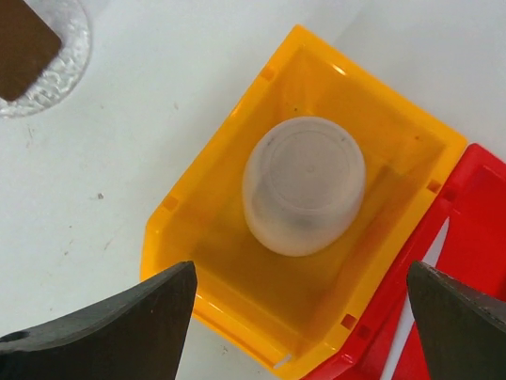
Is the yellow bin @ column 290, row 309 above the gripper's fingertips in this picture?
No.
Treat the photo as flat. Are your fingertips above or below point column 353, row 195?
Below.
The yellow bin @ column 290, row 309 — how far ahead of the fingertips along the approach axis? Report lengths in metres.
0.041 m.
